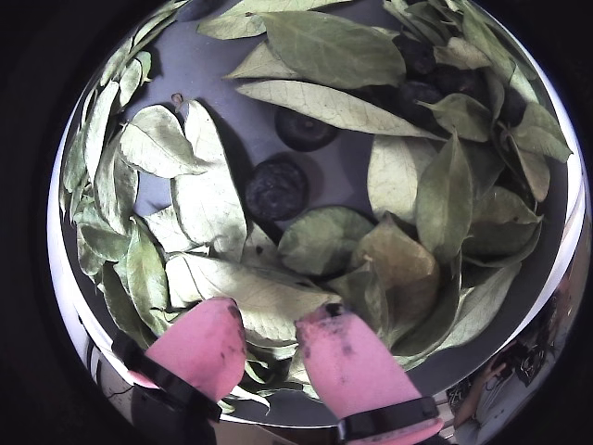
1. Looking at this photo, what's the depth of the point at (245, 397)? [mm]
It's roughly 133mm from the lens.
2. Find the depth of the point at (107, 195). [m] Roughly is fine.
0.13m.
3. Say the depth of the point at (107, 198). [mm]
The camera is 133mm from the point at (107, 198).
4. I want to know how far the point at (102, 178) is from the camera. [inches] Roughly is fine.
It's about 5in away.
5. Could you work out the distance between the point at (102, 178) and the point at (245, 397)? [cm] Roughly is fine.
My estimate is 7cm.
